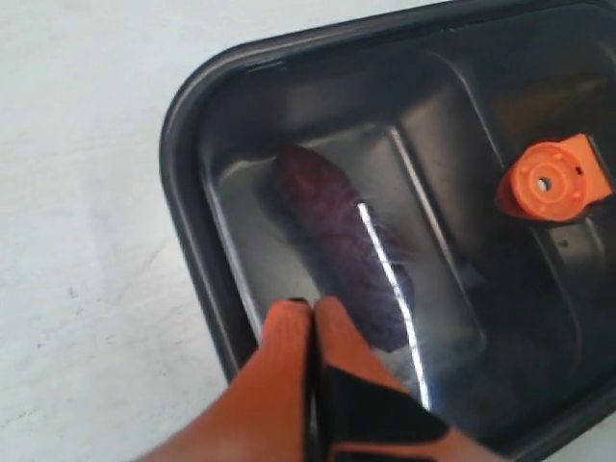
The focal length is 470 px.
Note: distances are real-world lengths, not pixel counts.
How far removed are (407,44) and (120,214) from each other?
5.37 inches

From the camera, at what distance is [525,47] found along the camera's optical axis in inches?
8.18

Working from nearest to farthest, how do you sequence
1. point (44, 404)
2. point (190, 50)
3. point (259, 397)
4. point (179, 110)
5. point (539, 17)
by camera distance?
point (259, 397), point (179, 110), point (44, 404), point (539, 17), point (190, 50)

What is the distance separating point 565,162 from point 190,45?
0.173 metres

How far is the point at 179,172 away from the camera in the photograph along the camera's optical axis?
0.470ft

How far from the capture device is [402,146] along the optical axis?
0.229 metres

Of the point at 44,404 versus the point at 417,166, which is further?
the point at 417,166

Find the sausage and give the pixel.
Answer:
(342, 255)

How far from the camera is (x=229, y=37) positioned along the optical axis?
0.776 feet

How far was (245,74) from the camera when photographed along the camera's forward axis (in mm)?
162

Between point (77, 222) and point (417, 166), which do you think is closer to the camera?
point (77, 222)

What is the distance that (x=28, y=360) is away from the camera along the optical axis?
0.178 m

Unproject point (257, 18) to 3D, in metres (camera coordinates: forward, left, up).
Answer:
(0.244, 0.025, 0.098)

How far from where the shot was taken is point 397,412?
2.76 inches

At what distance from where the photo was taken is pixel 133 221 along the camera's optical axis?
20.1 centimetres

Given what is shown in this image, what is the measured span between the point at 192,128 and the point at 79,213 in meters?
0.076

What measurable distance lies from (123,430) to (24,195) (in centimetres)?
10.0

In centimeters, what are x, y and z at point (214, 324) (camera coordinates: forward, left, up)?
(13.4, 2.6, -3.3)
